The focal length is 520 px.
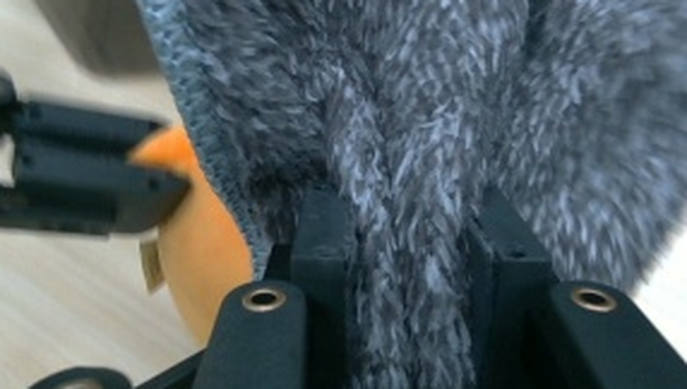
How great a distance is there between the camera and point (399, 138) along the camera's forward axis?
0.291ft

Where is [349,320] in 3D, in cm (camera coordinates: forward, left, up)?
(8.1, -0.1, -1.9)

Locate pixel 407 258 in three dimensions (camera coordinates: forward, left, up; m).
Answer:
(0.086, -0.010, -0.010)

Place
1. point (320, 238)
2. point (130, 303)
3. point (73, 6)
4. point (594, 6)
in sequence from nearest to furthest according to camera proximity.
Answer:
point (320, 238), point (594, 6), point (130, 303), point (73, 6)

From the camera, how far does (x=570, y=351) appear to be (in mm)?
64

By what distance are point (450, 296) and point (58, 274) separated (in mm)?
217

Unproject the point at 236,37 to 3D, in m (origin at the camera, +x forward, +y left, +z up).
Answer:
(0.084, 0.017, 0.025)

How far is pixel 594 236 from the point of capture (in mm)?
105

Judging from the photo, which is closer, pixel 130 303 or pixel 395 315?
pixel 395 315

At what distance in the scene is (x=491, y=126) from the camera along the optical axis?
3.62 inches

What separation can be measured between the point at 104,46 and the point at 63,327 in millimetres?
154

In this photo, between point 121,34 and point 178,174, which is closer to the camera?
point 178,174

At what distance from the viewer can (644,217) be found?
0.102 metres

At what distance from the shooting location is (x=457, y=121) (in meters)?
0.087

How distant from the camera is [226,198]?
93 mm

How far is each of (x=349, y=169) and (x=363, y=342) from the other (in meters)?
0.028

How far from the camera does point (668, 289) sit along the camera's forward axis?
25.4 cm

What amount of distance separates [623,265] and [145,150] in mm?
102

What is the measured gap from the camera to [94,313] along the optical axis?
0.762 feet

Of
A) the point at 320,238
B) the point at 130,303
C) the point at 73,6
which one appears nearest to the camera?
the point at 320,238

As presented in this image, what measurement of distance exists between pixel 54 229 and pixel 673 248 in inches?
10.98

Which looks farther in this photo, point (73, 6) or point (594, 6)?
point (73, 6)

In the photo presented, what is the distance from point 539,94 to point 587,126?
0.012 meters
